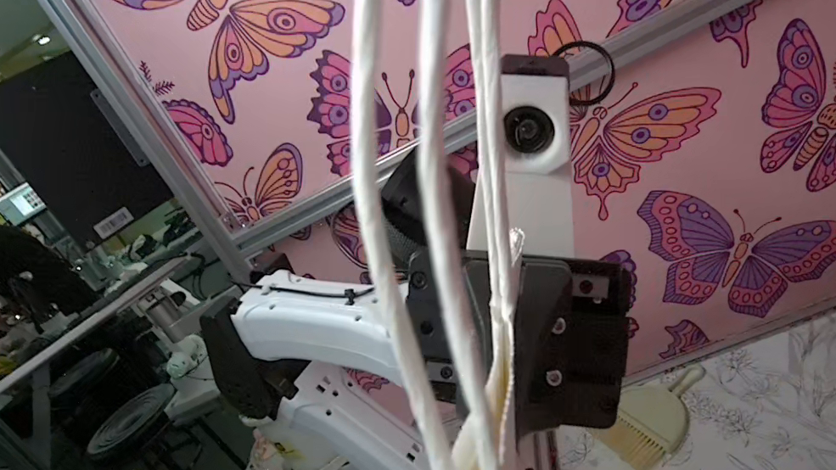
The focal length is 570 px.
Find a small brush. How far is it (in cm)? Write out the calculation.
Pixel: (653, 418)
Edge pixels: (620, 458), (689, 370)
Size in the image = sqrt((689 - 620)**2 + (458 - 370)**2) = 112 px
Real size ~ 14.4 cm
Distance from the camera = focal length * real size / size in the image = 570 * 14.4 / 112 = 73.3 cm
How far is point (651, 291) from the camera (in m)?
0.800
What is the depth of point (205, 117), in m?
0.725
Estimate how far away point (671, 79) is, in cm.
68.0
